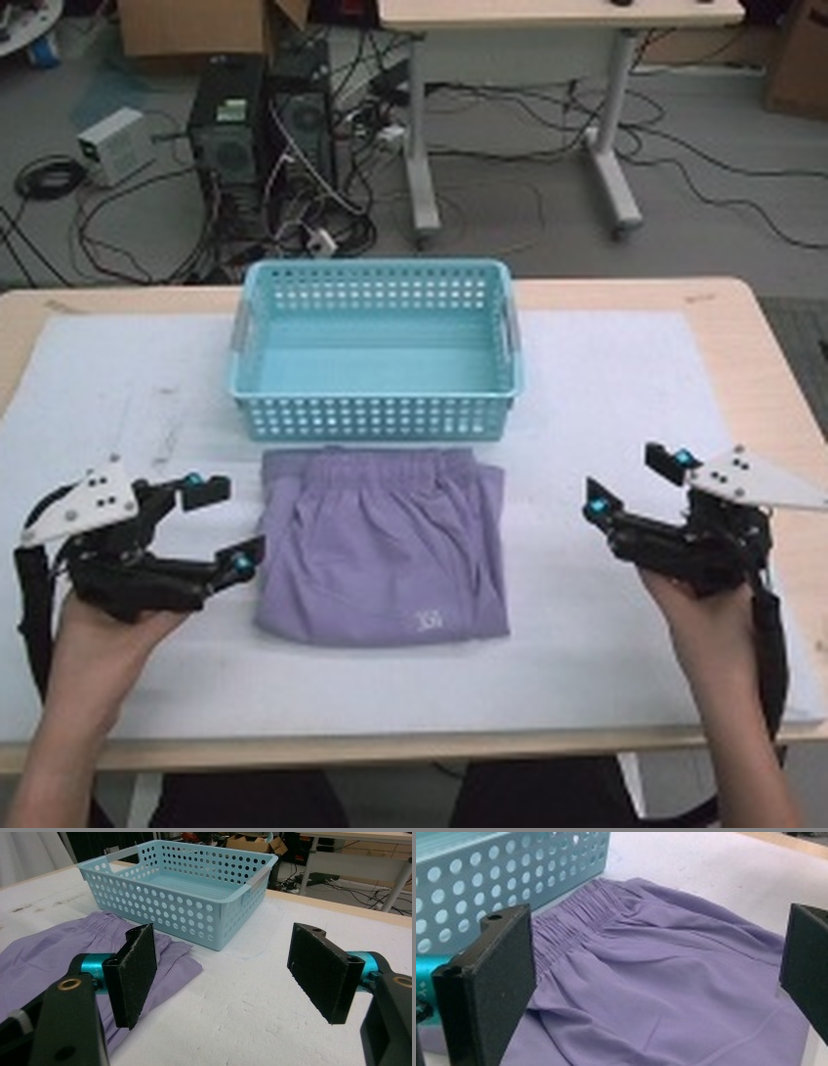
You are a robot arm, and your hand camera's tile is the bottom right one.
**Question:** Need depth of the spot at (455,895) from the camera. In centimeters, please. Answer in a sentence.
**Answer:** The picture puts the spot at (455,895) at a depth of 23.6 centimetres.

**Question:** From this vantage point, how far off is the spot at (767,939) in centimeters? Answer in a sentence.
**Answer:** From the look of it, the spot at (767,939) is 29.6 centimetres from the camera.

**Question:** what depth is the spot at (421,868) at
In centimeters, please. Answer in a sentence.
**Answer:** The range from the camera to the spot at (421,868) is 20.5 centimetres.

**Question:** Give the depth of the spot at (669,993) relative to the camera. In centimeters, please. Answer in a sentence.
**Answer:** Seen from the camera, the spot at (669,993) lies at a depth of 24.4 centimetres.

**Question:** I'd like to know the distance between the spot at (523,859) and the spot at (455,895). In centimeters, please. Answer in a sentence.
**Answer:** Taking depth into account, the spot at (523,859) and the spot at (455,895) are 6.1 centimetres apart.

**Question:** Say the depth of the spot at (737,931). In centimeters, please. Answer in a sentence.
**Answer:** The spot at (737,931) appears at a camera distance of 29.9 centimetres.

